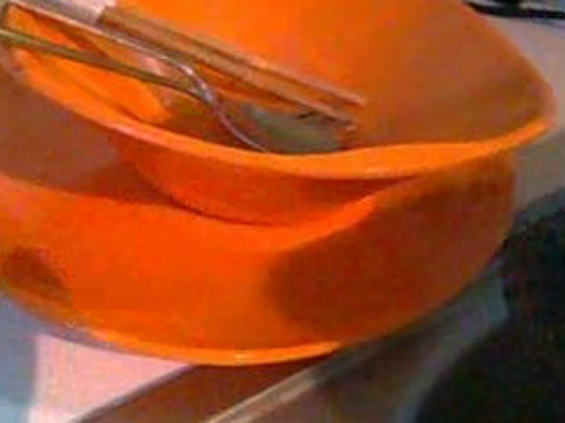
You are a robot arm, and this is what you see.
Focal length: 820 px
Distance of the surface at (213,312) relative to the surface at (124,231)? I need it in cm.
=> It's about 4.9cm.
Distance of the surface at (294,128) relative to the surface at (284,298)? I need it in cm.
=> It's about 9.0cm.
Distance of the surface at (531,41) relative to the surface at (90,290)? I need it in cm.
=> It's about 35.1cm.
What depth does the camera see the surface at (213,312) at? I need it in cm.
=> It's roughly 23.7cm from the lens.
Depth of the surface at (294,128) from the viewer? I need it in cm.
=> Its depth is about 31.7cm.
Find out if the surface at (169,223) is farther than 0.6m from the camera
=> No
